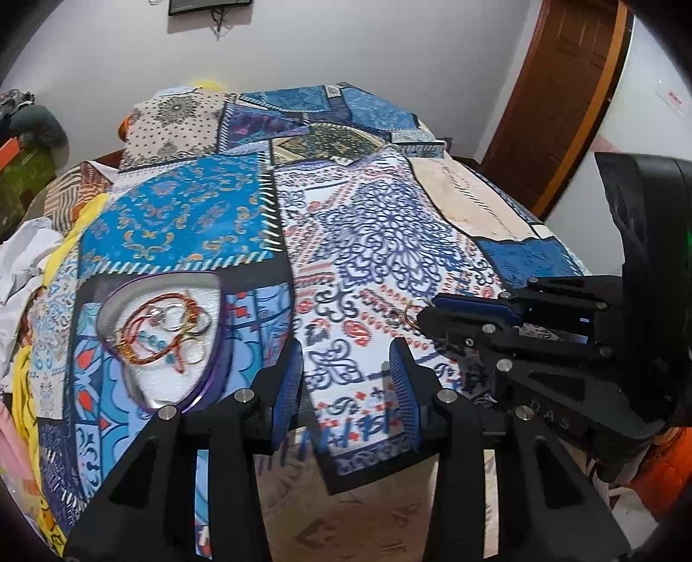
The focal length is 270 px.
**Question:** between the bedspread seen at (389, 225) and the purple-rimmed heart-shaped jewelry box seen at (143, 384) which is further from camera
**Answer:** bedspread

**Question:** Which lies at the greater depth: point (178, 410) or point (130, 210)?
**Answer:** point (130, 210)

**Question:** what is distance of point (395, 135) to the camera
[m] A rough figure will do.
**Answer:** 0.57

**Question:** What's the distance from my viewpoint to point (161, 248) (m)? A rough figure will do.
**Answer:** 0.20

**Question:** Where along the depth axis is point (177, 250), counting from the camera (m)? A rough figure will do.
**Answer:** 0.20

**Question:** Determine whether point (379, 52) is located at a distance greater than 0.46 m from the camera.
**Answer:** yes

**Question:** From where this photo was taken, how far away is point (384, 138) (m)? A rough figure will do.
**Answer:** 0.55

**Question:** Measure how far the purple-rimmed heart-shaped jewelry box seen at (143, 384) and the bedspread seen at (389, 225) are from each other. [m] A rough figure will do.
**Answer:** 0.20

